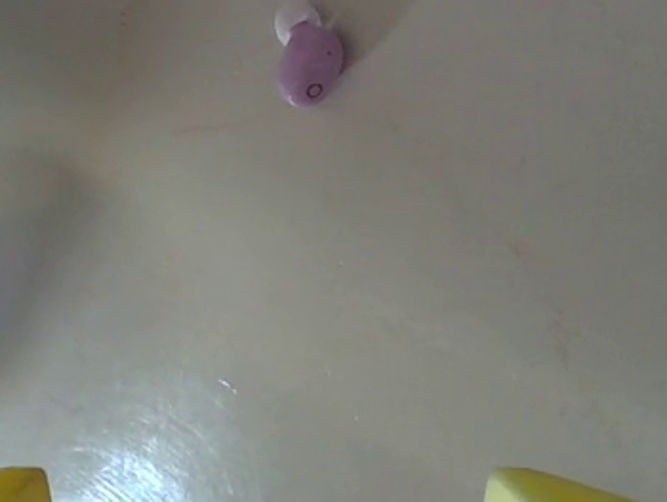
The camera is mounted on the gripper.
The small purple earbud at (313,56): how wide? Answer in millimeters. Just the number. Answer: 16
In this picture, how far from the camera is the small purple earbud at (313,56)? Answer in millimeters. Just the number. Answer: 191
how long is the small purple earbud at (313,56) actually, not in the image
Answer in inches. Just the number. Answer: 1
